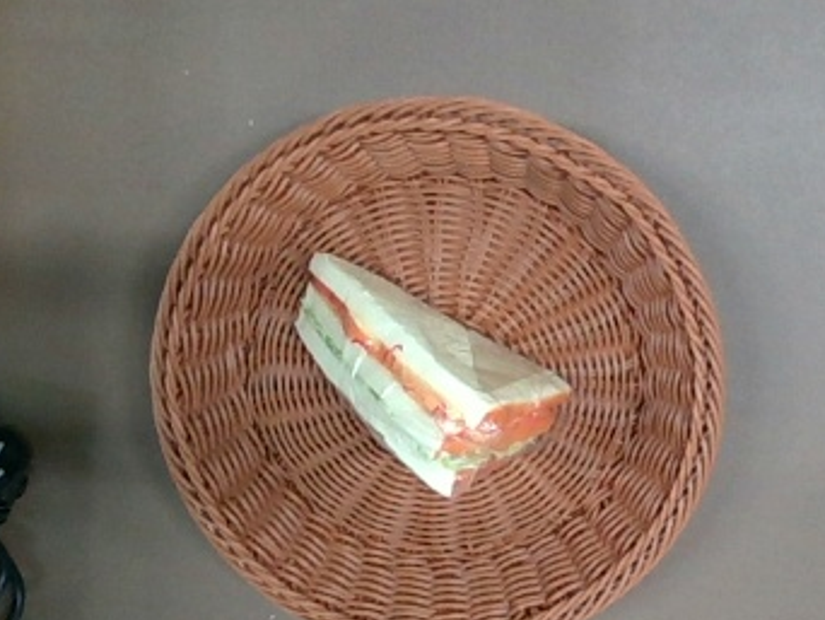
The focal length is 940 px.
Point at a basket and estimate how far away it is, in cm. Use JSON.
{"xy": [478, 206], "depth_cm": 49.6}
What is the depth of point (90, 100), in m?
0.50
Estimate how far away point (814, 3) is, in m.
0.48
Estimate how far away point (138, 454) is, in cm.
54.8
